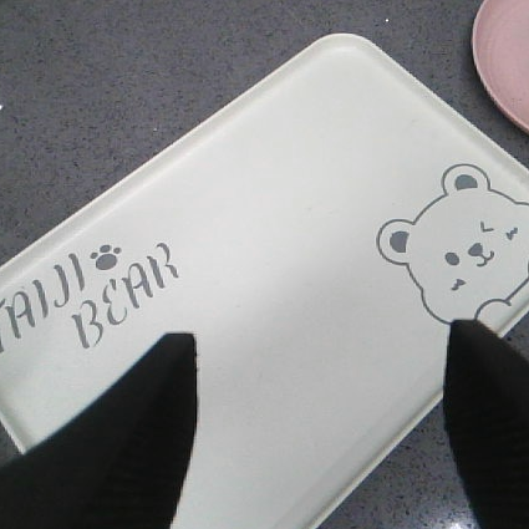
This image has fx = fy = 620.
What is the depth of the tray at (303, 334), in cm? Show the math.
True span ~ 25.8 cm
Edges: (137, 170), (404, 433)
Apparent span = sqrt((404 - 137)**2 + (433 - 170)**2) = 375 px
Distance = focal length * true span / apparent span = 620 * 25.8 / 375 = 42.7 cm
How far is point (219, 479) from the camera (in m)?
0.369
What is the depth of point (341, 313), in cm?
41.1
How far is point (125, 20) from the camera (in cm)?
53.0
